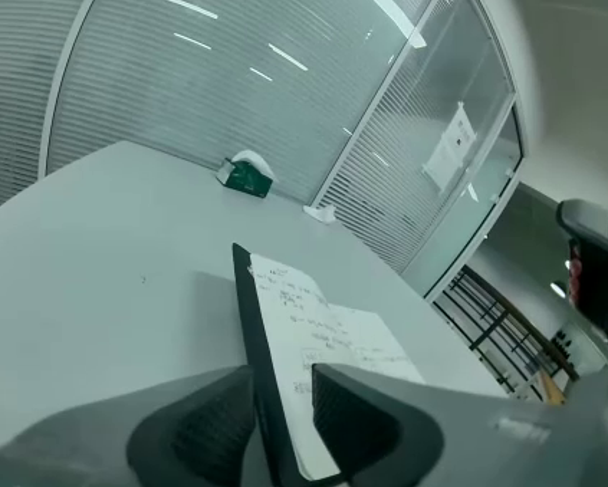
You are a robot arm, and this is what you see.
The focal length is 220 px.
- range to the point at (128, 187) (cm): 31.1
- the point at (295, 122) camera depth (cm): 75.9
- distance camera to the point at (426, 157) (cm): 109.8
- depth at the point at (200, 167) (cm): 67.1
- the point at (89, 177) distance from viewpoint (cm): 26.3
